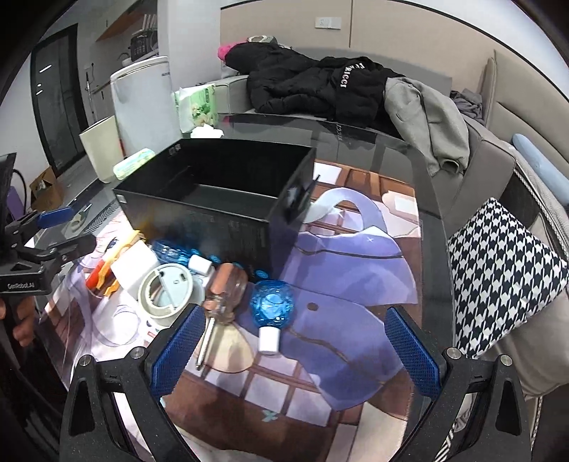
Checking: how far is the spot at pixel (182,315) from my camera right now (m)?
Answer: 0.090 m.
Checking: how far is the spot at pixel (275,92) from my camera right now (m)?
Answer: 0.744 m.
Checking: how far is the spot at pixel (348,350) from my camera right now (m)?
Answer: 0.144 m.
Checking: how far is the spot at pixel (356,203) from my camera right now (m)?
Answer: 0.259 m.
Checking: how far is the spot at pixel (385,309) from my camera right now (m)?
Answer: 0.166 m.
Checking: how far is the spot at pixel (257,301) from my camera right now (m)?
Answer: 0.155 m.
